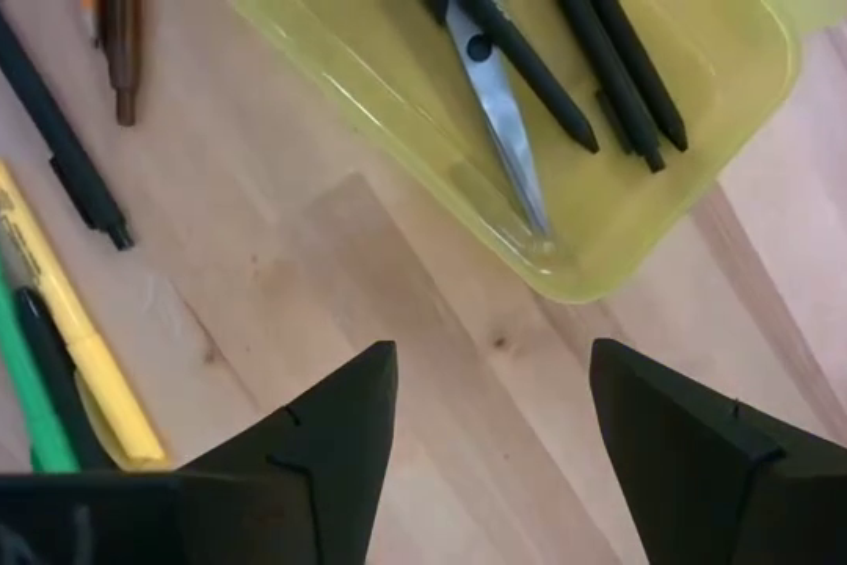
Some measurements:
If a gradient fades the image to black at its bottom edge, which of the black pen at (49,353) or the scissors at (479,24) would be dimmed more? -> The black pen.
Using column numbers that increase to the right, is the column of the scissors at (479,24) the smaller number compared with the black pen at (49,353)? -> No.
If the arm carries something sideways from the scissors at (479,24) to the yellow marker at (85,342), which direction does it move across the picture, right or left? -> Left.
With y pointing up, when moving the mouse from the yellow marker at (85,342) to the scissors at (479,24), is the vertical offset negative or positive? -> Positive.
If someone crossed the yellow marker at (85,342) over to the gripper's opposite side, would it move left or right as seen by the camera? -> Right.
